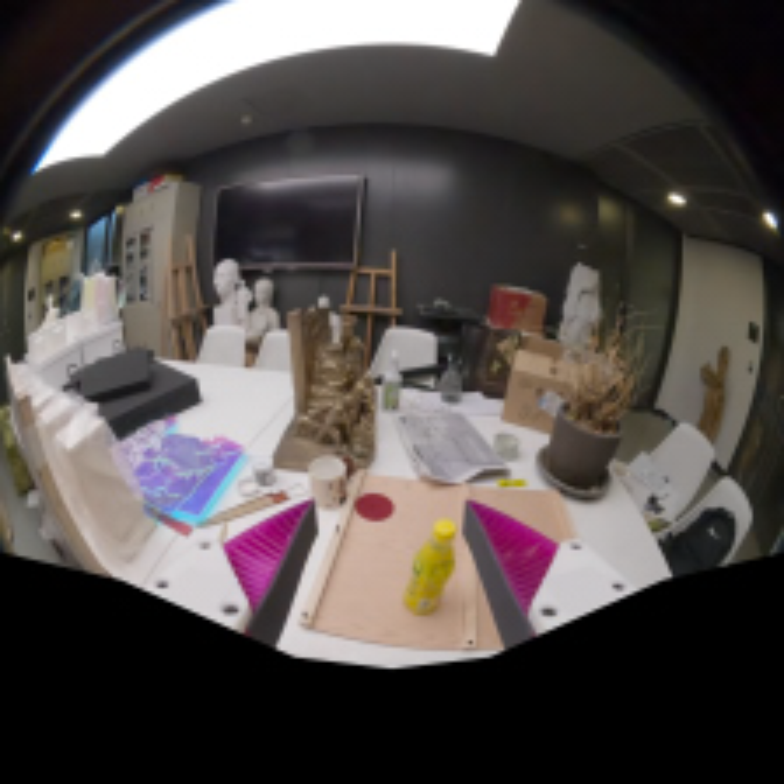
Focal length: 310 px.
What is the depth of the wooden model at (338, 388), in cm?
93.4
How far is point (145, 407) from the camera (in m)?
0.81
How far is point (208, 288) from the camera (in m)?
2.62
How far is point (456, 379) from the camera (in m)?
1.22
